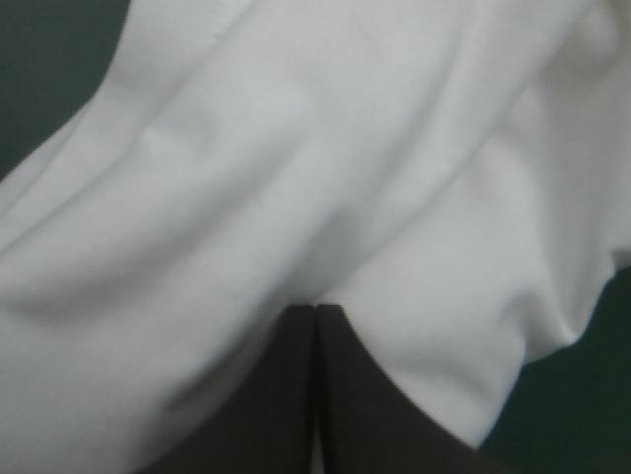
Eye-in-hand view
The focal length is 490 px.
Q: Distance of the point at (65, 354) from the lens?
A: The point at (65, 354) sits about 0.102 metres away.
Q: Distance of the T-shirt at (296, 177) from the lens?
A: The T-shirt at (296, 177) sits about 0.117 metres away.
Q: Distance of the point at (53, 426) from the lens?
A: The point at (53, 426) sits about 0.101 metres away.
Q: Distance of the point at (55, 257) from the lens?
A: The point at (55, 257) sits about 0.100 metres away.
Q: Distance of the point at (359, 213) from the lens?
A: The point at (359, 213) sits about 0.123 metres away.
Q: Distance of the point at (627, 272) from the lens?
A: The point at (627, 272) sits about 0.153 metres away.
